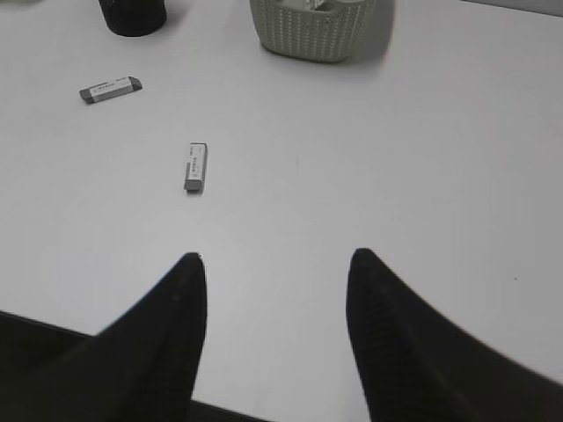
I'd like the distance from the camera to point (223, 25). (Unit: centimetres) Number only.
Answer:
55.6
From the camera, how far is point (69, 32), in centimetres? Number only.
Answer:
53.8
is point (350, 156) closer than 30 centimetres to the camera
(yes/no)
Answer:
no
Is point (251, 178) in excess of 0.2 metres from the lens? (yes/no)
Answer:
yes
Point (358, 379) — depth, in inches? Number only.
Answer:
12.5
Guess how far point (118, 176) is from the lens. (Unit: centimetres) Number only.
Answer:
41.6
